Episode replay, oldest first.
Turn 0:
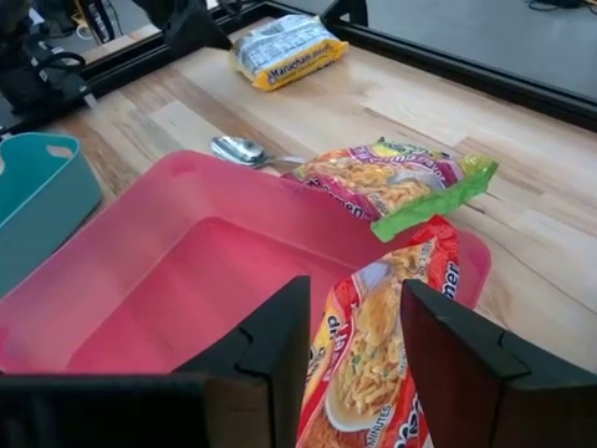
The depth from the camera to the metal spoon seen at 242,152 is 39.9 cm.
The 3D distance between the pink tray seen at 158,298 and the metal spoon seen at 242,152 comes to 16.0 cm.
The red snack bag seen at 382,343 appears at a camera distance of 17.3 cm.
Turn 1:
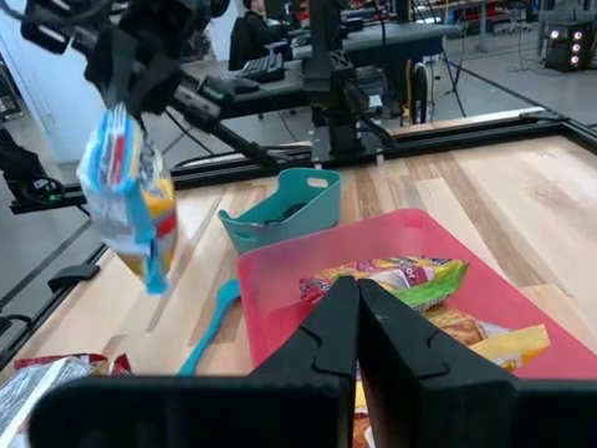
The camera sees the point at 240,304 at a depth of 42.4 cm.
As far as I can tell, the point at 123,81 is 34.3 cm from the camera.
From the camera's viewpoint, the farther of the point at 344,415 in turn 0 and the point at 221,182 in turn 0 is the point at 221,182 in turn 0.
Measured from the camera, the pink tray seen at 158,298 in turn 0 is 32.1 cm away.
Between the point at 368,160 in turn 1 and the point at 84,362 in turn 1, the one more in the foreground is the point at 84,362 in turn 1.
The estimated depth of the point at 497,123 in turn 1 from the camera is 72.1 cm.
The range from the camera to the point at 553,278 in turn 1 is 36.7 cm.
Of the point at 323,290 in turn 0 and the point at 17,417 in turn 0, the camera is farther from the point at 323,290 in turn 0.
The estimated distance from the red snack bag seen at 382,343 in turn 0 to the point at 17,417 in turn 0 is 15.4 cm.
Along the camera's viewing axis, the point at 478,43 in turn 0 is 220.5 cm out.
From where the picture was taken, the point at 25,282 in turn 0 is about 26.7 cm away.
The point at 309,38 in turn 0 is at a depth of 49.5 cm.
